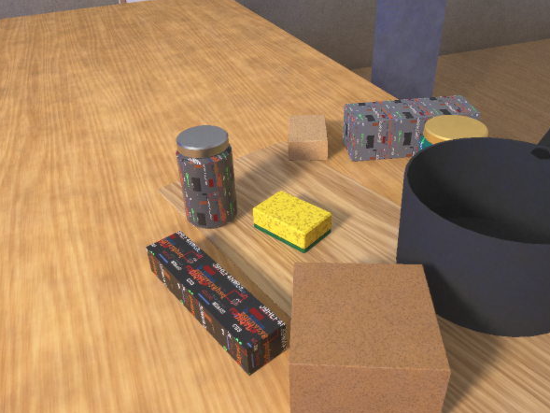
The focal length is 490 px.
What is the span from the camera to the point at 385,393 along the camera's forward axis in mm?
387

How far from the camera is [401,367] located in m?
0.369

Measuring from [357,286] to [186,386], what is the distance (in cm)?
18.0

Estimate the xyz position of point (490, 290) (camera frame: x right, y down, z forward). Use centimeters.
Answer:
(19.6, 7.6, 45.4)

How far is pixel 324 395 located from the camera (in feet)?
1.292

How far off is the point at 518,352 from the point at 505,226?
0.196 meters

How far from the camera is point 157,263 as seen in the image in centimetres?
54.7

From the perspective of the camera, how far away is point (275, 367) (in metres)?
0.463

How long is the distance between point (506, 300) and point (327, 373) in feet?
0.633

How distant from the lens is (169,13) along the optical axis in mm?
1634

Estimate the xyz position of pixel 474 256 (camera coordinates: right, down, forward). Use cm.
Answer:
(17.8, 4.4, 44.3)

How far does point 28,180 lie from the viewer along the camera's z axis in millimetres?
761

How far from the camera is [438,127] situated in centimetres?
64.5

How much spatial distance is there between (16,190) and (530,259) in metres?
0.692

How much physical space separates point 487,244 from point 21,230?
1.876 ft

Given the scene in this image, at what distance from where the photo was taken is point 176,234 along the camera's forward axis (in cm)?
57.4

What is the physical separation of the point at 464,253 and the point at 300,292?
153mm

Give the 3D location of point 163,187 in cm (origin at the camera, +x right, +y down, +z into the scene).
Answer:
(-16.6, -2.9, 72.9)
